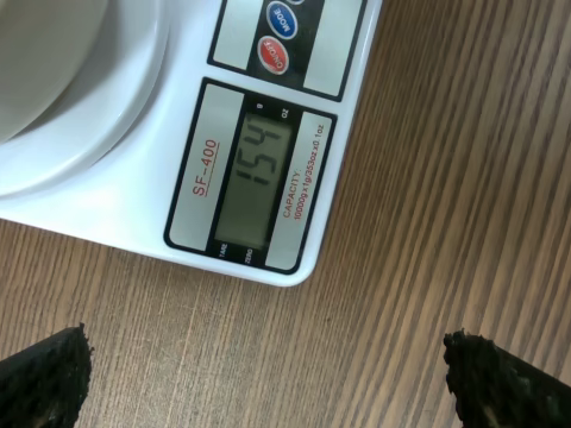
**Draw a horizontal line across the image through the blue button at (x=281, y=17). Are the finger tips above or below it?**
Below.

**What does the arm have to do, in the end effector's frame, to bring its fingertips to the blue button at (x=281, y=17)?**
Right by 0.2cm, up by 7.6cm, forward by 10.0cm.

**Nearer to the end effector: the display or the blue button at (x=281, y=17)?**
The display.

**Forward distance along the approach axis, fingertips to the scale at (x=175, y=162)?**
About 7.3cm.

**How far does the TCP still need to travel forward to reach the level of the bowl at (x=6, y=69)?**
About 1.5cm.

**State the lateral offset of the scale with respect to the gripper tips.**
Left by 3.9cm.

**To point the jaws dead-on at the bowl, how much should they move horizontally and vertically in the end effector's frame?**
Left by 5.6cm, up by 6.4cm.

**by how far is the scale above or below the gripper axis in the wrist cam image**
Up by 2.4cm.

